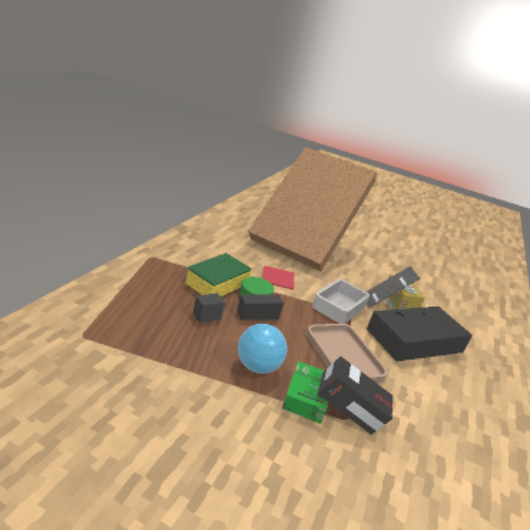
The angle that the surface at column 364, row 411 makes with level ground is 90°.
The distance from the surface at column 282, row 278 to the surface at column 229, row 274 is 0.132m.
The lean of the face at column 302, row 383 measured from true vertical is 90°.
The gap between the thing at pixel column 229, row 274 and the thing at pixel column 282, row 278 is 0.031m.
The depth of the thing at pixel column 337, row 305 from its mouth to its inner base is 0.021m.
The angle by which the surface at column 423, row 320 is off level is 0°.
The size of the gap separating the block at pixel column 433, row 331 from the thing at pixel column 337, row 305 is 0.031m.
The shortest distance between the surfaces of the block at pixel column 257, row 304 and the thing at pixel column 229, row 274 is 0.042m.
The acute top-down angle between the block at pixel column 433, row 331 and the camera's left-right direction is 24°.
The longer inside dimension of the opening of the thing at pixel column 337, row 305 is 0.083m.
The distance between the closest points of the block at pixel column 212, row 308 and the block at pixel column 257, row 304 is 0.032m.
